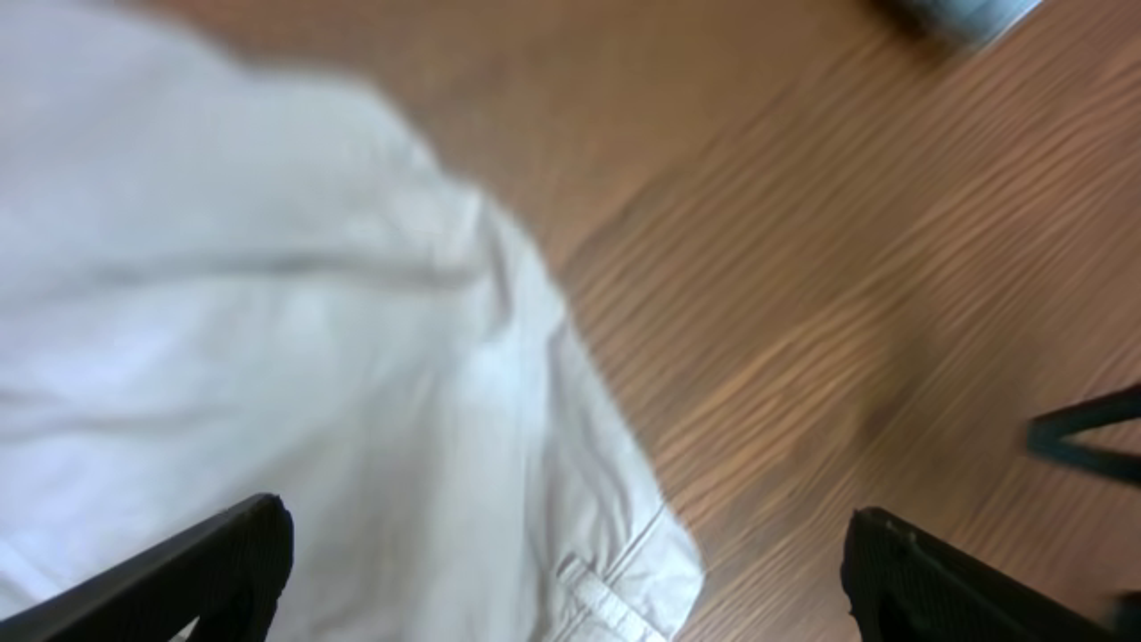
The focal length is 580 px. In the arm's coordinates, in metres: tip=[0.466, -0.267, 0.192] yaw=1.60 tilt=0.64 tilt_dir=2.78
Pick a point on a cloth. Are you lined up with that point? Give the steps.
Cloth: at (287, 329)
Where the gripper would land if lowered straight down: (459, 441)
Error right in the picture ≈ -0.080 m
Error up in the picture ≈ 0.052 m
Picture right, in the arm's axes = (cos(yaw), sin(yaw)) = (cos(1.60), sin(1.60)) = (-0.029, 1.000)
Picture up, in the arm's axes = (-sin(yaw), cos(yaw)) = (-1.000, -0.029)
Move = error right · picture right + error up · picture up = -0.080 · (-0.029, 1.000) + 0.052 · (-1.000, -0.029) = (-0.050, -0.082) m
New position = tip + move = (0.466, -0.267) + (-0.050, -0.082) = (0.416, -0.349) m
Distance to move = √((-0.050)² + (-0.082)²) = 0.096 m
Lined up (within 0.02 m)? 0.096 ≥ 0.02, so no
